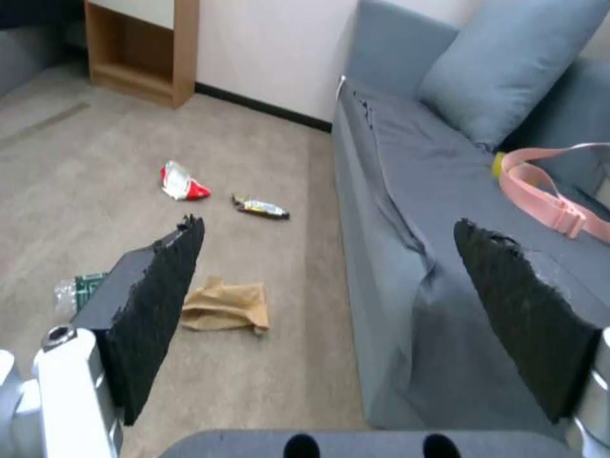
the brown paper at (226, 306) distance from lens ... 26.0 inches.
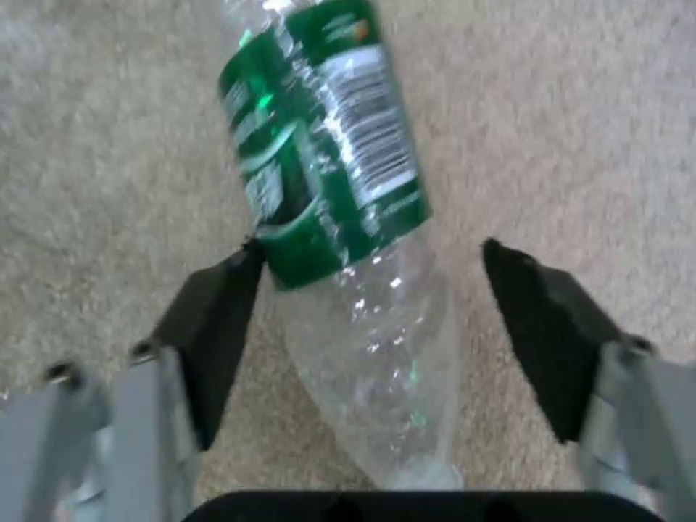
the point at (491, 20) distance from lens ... 6.5 inches.
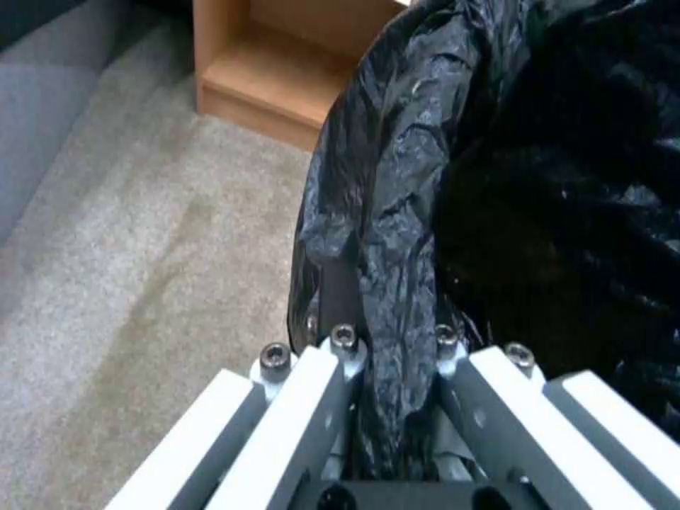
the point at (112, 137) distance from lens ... 24.5 inches.
